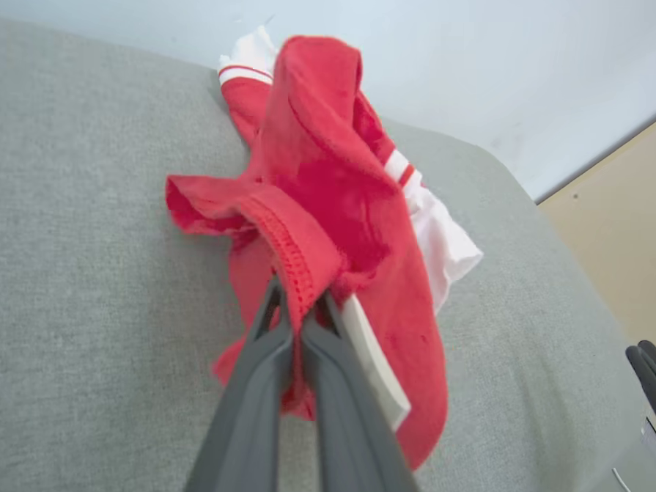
Would you say the spot at pixel column 623, row 246 is behind the spot at pixel column 71, row 100, depth-wise, from the camera's view? Yes
The spot at pixel column 574, row 165 is it farther from camera than the spot at pixel column 157, row 215? Yes
Compare the depth of the spot at pixel column 467, row 67 and the spot at pixel column 33, row 42. Which is farther? The spot at pixel column 467, row 67
How far away does the spot at pixel column 91, row 244 sit from the point where this was shot? Write numbers in words. Seventeen centimetres
How distant is the spot at pixel column 467, row 67 from the spot at pixel column 91, row 244? Write numbers in words. Seventy-eight centimetres
I'd like to know the distance between the spot at pixel column 623, row 246 and the spot at pixel column 71, row 100. Write numbers in words. One hundred forty-two centimetres
What is the Euclidean distance between the spot at pixel column 574, row 165 and the spot at pixel column 33, row 42? Write numbers in words. One hundred fifty centimetres
